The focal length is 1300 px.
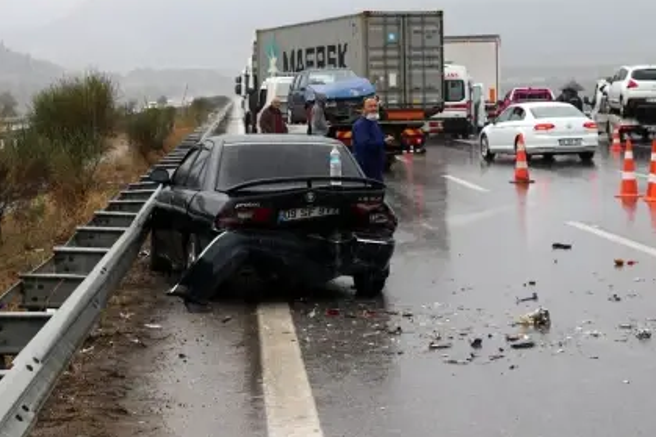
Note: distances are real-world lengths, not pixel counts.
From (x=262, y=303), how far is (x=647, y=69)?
30436 mm

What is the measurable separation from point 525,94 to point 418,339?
40.9 m

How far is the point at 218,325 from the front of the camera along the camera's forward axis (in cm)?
1000

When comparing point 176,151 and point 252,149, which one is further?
point 176,151

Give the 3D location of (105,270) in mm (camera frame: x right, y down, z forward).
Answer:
(-1414, 328, 8342)

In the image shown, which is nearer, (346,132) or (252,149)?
(252,149)

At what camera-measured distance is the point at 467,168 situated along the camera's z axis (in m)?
28.8

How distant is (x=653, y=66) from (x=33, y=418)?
120 ft

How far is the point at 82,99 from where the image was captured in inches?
972

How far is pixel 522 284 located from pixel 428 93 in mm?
23675

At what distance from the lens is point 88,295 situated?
7.38 meters

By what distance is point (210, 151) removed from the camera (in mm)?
11926

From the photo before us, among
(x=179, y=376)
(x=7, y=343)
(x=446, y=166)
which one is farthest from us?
(x=446, y=166)

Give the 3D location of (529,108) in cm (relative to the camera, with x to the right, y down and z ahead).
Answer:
(472, -256, 3031)

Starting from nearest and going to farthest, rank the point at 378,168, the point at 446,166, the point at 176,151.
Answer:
1. the point at 378,168
2. the point at 176,151
3. the point at 446,166

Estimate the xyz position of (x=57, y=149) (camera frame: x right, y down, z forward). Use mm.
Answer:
(-3845, -979, 18616)

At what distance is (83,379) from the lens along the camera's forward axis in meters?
7.97

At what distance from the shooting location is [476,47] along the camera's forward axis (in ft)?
168

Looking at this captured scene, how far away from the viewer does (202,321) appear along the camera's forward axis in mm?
10173

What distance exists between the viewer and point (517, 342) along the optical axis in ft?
29.4

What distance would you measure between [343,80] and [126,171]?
6216mm

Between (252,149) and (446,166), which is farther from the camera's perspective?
(446,166)

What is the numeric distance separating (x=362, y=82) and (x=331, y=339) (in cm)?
2209
